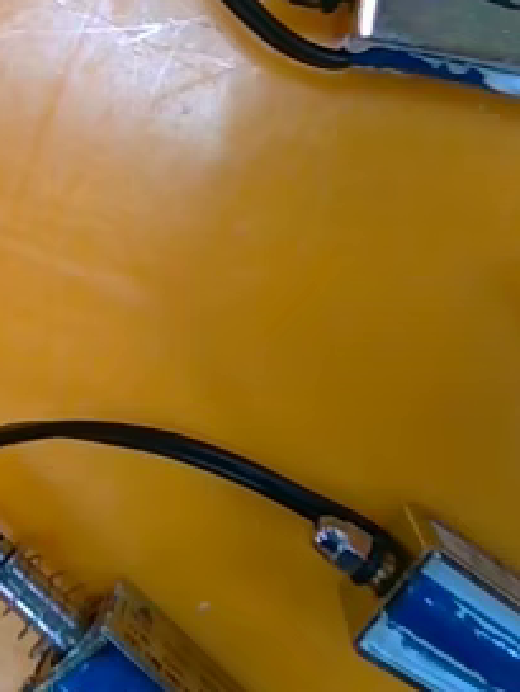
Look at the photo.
Quick sanity check: the spot at pixel <186, 234> more than 30 cm out from the camera?
no

What's the depth to the spot at pixel <298, 346>? Tell me briefly.
12.0 cm, roughly.

depth from camera for the spot at pixel <140, 536>
Answer in a sentence.
That's 12.5 cm.

Estimate how far from the lens the spot at pixel <206, 46> is. Answer in a sentence.
The camera is 11.4 cm from the spot at pixel <206, 46>.

How far does the camera sit from the spot at pixel <145, 576>? Tell me briefly.
Roughly 12.6 cm.

distance the spot at pixel <206, 46> and the spot at pixel <232, 617>
Tell me briefly.
Just about 7.0 cm.

